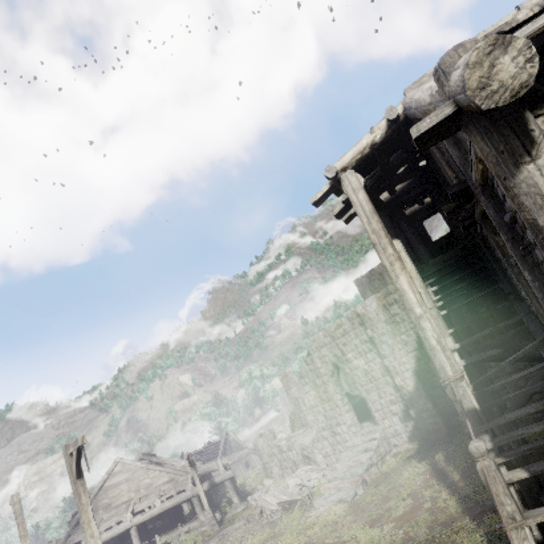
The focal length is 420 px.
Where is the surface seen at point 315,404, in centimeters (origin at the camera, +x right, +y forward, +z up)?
(265, 2642, -805)

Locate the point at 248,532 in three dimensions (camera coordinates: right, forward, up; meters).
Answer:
(-1.20, 22.62, -13.46)

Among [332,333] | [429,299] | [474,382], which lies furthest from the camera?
[332,333]

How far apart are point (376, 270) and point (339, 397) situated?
22997mm

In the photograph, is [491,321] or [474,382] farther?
[491,321]

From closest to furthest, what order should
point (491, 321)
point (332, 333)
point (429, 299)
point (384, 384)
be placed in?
point (429, 299) → point (491, 321) → point (384, 384) → point (332, 333)

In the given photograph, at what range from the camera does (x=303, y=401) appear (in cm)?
3407

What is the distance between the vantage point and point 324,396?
2575cm

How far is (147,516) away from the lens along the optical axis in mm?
28823

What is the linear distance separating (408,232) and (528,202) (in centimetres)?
1004

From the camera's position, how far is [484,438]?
814cm

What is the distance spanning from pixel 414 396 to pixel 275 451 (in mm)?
13176

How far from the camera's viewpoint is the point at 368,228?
963 cm

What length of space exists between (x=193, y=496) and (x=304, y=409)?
10.0 metres

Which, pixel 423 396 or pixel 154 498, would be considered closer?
pixel 423 396

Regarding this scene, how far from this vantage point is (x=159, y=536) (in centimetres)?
2852

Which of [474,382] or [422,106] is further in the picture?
[474,382]

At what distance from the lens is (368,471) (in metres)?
20.9

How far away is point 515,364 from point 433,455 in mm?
5634

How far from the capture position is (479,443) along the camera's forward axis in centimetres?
697

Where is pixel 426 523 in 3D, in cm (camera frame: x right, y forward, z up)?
(512, 1437, -829)

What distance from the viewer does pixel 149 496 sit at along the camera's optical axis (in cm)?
3120

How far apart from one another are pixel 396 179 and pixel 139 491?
2966 cm
